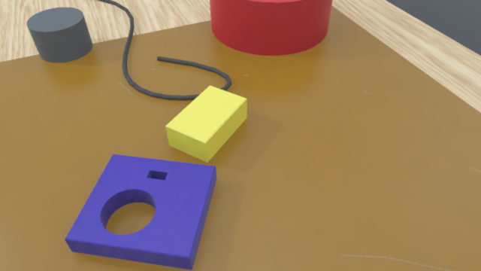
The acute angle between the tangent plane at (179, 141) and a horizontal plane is 90°.
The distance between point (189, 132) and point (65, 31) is 0.159 m.
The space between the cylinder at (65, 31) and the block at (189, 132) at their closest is 0.135 m.
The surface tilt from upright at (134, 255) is 0°.
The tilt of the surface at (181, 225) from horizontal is 0°.
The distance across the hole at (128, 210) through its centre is 0.029 m.
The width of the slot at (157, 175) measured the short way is 0.006 m.
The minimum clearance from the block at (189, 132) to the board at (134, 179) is 0.012 m.
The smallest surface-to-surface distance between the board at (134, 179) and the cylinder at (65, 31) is 0.141 m.
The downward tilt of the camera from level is 43°.
